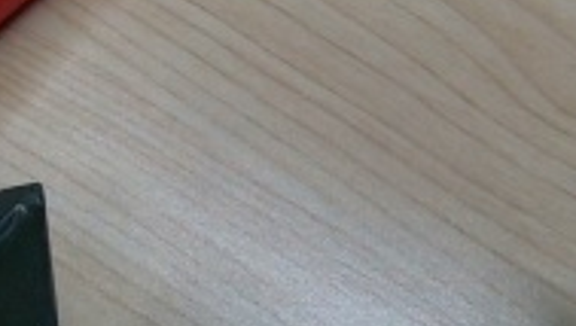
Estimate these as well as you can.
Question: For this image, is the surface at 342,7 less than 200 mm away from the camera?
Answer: yes

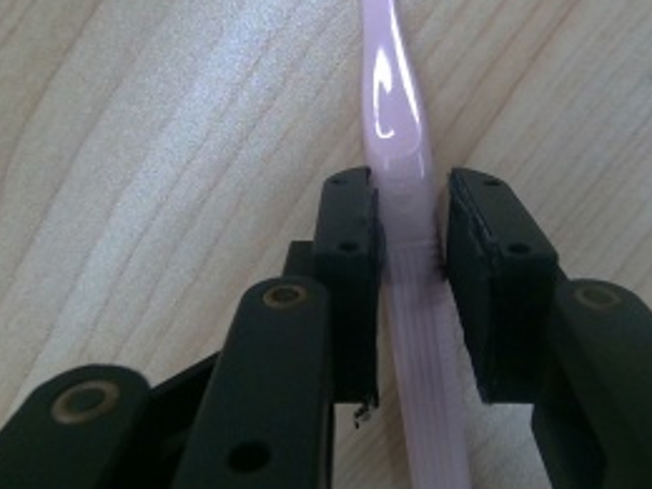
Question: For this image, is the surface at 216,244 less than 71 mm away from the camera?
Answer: no

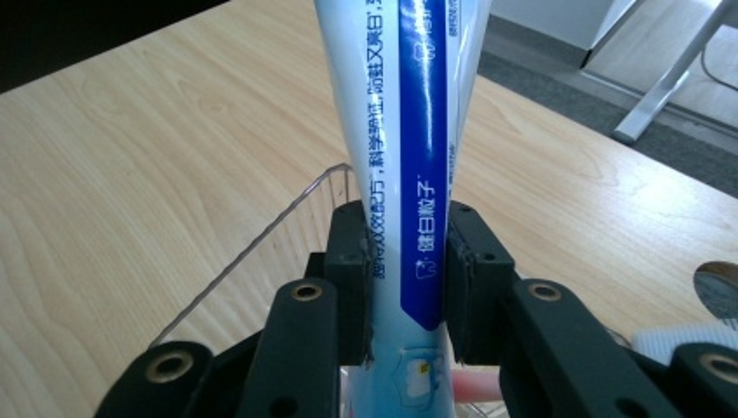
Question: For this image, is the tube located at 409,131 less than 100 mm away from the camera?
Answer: yes

